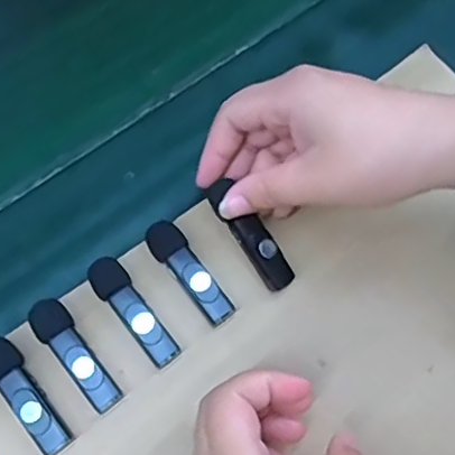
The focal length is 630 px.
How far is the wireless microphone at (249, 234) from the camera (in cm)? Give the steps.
Edges: (214, 182), (287, 286)
Physical size across the view: about 6.8 cm
Size in pixels = sqrt((287 - 214)^2 + (286 - 182)^2) = 127 px
Distance from the camera = focal length * physical size / size in pixels = 630 * 6.8 / 127 = 33.7 cm
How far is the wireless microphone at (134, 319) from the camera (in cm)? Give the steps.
Edges: (94, 261), (174, 358)
Physical size across the view: about 6.7 cm
Size in pixels = sqrt((174 - 94)^2 + (358 - 261)^2) = 126 px
Distance from the camera = focal length * physical size / size in pixels = 630 * 6.7 / 126 = 33.5 cm
